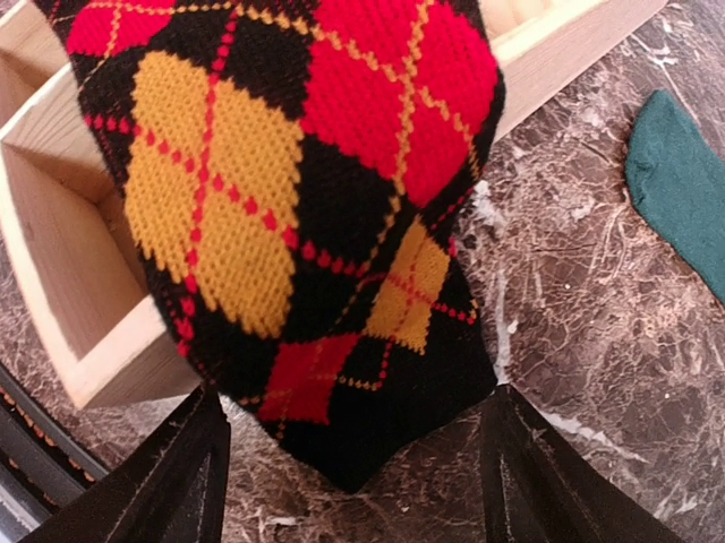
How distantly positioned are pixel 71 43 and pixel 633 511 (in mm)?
153

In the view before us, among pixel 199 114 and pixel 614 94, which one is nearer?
pixel 199 114

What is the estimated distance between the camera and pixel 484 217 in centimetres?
14.1

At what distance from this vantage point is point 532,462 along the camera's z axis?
0.063 m

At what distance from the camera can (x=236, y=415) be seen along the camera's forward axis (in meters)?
0.128

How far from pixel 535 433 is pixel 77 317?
0.312ft

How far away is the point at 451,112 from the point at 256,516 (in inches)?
3.33

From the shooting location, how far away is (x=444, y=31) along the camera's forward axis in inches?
2.21

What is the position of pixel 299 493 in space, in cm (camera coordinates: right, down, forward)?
(-1.9, 8.2, 12.7)

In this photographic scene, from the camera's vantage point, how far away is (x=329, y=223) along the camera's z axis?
6.1 cm

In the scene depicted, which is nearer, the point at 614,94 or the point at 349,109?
the point at 349,109

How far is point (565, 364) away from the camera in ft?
0.449

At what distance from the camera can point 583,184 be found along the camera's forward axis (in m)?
0.146

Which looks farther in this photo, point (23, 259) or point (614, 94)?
point (614, 94)

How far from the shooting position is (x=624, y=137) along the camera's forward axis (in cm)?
15.1

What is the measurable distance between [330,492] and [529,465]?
87mm

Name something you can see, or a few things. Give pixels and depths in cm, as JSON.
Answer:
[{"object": "argyle sock", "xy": [307, 192], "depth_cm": 5.9}]

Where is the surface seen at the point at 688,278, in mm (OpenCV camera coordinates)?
(170, 3, 145)
